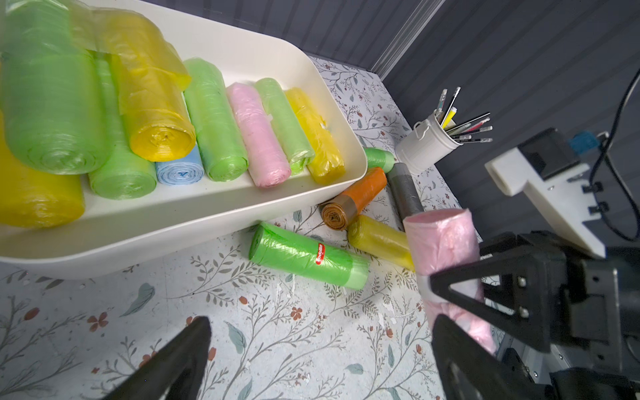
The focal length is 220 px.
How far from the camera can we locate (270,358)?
0.740 ft

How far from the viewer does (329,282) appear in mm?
274

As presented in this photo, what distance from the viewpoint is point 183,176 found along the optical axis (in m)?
0.24

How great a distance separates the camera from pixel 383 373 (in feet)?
0.92

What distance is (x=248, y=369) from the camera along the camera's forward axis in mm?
212

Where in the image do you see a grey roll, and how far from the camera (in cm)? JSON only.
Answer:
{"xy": [403, 191], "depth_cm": 43.4}

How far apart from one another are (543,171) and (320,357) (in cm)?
25.9

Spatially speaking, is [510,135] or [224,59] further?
[510,135]

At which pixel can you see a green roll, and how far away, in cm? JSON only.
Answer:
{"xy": [308, 257], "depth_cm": 25.4}

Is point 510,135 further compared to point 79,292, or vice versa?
point 510,135

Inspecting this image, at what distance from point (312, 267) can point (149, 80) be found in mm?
228

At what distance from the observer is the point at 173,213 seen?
237mm

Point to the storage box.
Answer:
(173,225)

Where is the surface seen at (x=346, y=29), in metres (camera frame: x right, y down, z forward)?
(0.071, -0.416, 0.583)

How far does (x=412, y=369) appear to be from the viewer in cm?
30.4

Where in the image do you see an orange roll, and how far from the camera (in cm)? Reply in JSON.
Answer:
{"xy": [357, 198], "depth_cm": 33.5}

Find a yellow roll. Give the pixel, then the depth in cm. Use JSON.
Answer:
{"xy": [377, 239], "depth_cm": 32.3}

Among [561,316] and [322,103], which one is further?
[322,103]

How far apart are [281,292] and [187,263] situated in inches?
4.07

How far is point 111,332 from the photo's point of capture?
0.583ft

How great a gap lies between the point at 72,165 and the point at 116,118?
5.4cm

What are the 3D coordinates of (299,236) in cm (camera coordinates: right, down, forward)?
(-2.3, 4.0, 26.1)
